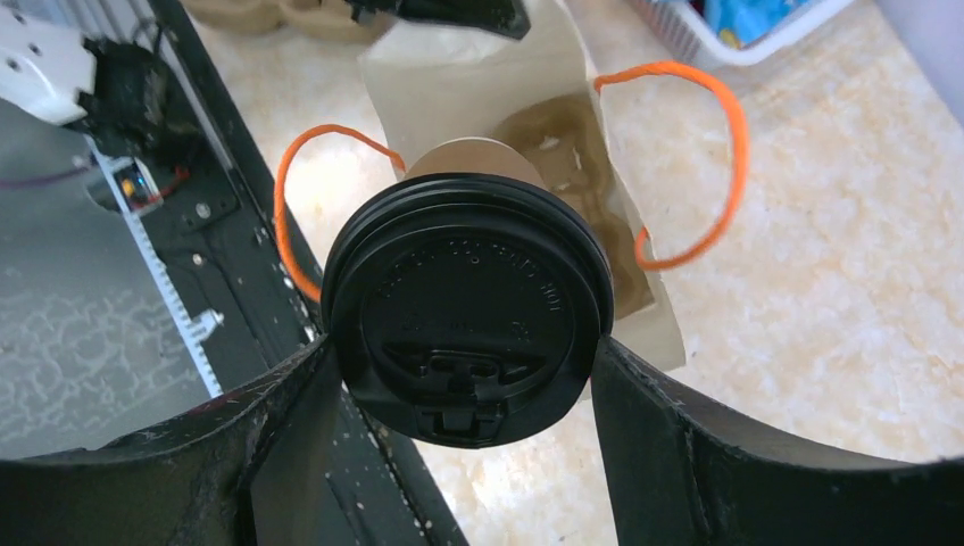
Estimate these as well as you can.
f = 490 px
I'd like to know the width of the black lid. [millimeters] Tell me briefly.
=> Around 81 mm, I'd say.
Guess how far the black lid is from the lens. [millimeters] Tell me briefly.
=> 135 mm.
